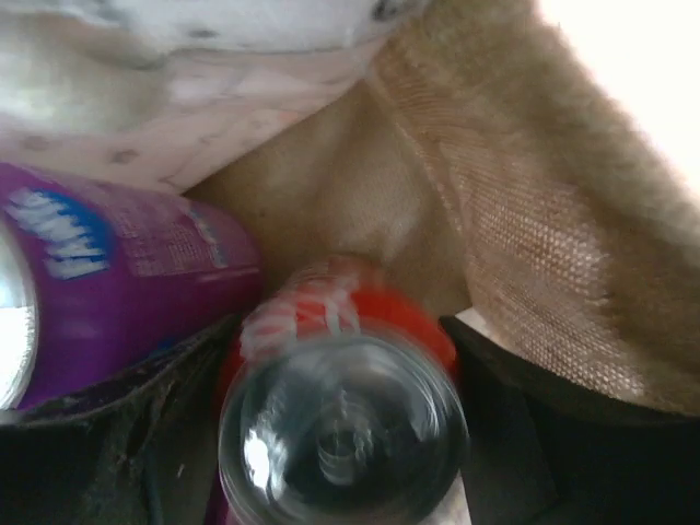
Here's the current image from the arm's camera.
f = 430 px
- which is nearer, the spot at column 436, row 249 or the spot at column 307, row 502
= spot at column 307, row 502
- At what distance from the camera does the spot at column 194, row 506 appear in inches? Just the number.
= 4.1
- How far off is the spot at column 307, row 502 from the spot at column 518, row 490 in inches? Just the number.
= 1.7
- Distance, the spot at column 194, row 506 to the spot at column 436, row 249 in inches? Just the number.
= 5.7
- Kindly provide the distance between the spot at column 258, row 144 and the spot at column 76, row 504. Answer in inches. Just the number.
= 5.8
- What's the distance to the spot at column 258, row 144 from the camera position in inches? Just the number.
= 7.2
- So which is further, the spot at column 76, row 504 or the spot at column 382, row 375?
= spot at column 382, row 375
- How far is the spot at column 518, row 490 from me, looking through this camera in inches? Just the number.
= 3.1
